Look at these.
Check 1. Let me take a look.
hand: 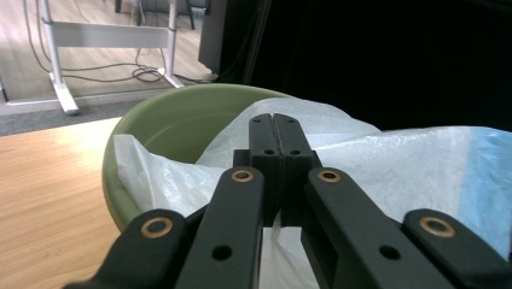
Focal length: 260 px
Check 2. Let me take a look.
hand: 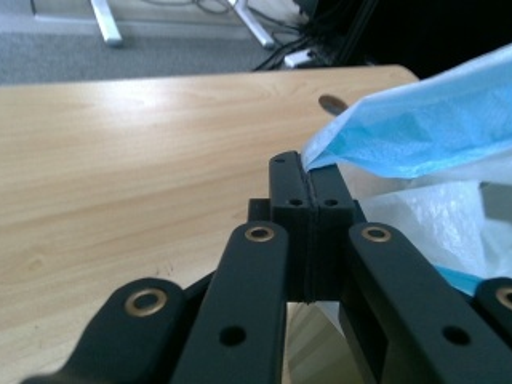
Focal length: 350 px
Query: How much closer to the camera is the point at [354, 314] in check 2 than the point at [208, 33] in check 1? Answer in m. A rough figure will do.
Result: 1.86
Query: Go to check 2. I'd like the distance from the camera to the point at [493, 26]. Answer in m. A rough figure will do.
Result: 1.11
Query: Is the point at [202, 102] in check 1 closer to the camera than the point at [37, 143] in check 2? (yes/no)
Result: Yes.
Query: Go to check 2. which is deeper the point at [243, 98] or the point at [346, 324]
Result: point at [243, 98]
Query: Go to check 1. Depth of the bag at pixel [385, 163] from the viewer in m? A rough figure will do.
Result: 0.14
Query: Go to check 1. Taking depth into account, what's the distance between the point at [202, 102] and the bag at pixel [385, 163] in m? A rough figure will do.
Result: 0.17
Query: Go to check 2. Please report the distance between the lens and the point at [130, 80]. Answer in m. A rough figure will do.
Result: 0.40
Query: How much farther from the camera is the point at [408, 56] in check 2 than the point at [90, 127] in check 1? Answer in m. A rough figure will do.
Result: 0.96
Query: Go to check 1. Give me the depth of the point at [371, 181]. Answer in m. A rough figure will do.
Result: 0.14
